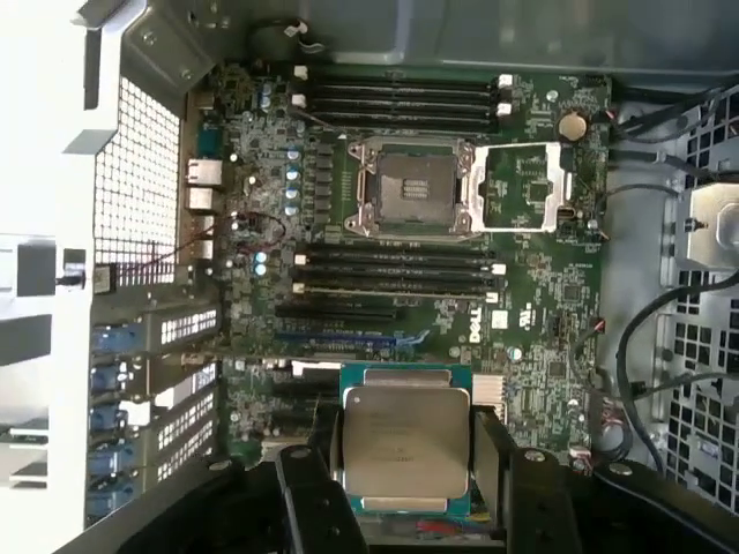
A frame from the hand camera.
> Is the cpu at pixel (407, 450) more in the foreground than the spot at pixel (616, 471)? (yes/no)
No
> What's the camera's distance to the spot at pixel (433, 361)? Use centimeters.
Its depth is about 35 cm.
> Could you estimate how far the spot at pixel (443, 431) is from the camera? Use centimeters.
Its depth is about 15 cm.
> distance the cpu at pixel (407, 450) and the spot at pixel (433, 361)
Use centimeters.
That's roughly 20 cm.
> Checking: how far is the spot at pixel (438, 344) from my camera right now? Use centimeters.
Somewhere near 35 cm.
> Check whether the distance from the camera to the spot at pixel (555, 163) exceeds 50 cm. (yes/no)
No
